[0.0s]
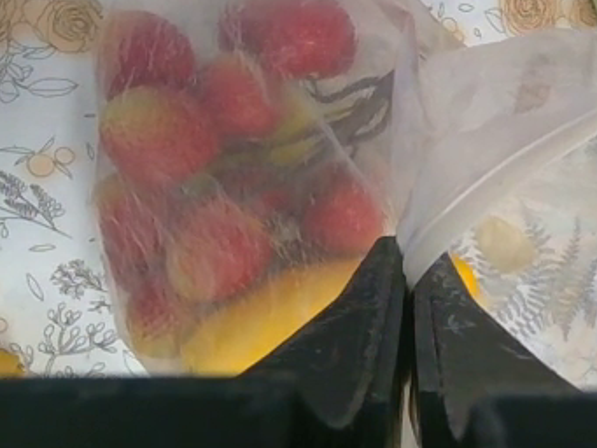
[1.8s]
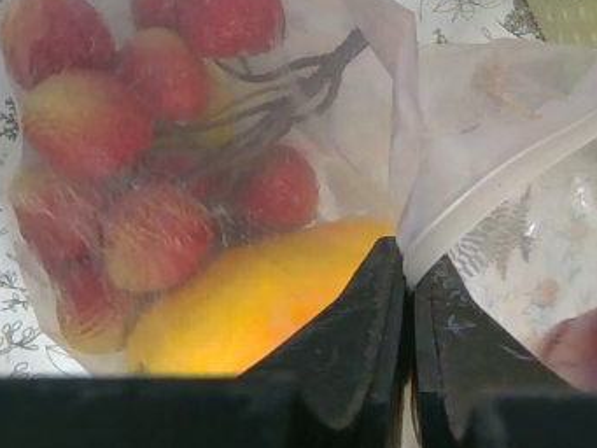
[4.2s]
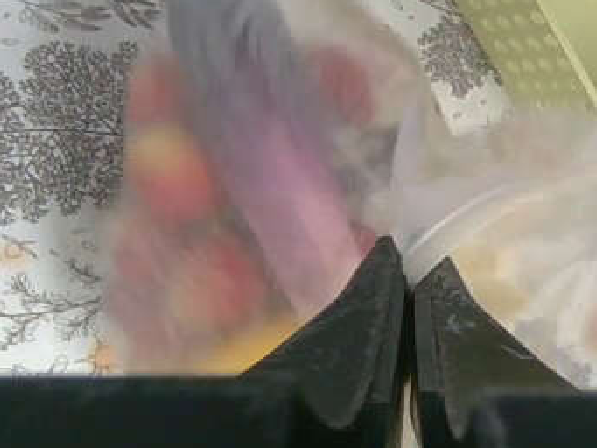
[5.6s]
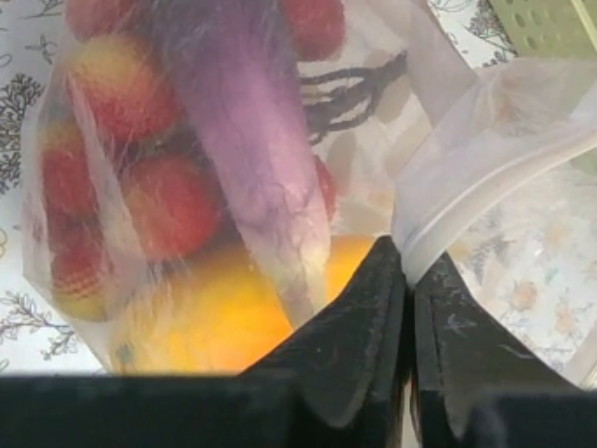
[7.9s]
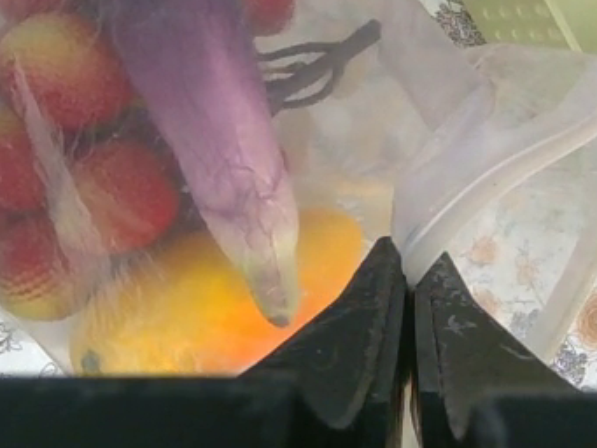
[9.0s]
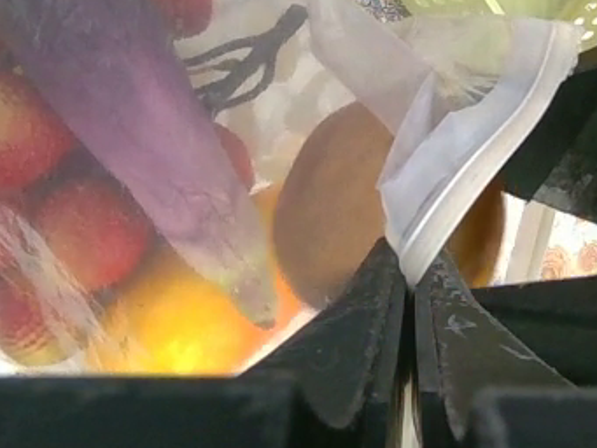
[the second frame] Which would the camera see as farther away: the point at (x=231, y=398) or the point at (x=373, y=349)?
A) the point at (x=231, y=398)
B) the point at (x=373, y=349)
B) the point at (x=373, y=349)
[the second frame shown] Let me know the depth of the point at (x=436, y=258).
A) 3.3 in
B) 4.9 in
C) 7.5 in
B) 4.9 in
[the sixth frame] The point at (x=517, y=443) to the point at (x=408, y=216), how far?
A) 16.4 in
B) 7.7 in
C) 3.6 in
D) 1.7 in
C) 3.6 in
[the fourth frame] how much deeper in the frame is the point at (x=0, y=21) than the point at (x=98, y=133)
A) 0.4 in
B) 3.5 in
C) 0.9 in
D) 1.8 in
B) 3.5 in
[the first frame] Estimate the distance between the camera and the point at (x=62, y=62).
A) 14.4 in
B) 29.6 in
A) 14.4 in
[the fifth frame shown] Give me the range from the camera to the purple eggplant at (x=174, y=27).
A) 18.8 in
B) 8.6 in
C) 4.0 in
B) 8.6 in
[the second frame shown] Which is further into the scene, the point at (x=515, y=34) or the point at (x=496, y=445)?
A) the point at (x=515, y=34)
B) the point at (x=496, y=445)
A) the point at (x=515, y=34)
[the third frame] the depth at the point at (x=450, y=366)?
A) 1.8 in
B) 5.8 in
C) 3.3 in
C) 3.3 in
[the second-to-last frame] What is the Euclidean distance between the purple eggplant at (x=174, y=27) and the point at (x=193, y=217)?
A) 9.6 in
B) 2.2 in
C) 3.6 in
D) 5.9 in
B) 2.2 in
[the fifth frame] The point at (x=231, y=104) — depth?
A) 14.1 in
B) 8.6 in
B) 8.6 in
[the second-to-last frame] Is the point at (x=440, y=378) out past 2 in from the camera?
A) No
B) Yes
B) Yes
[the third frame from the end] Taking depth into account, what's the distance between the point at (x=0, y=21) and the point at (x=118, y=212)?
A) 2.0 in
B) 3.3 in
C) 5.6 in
C) 5.6 in
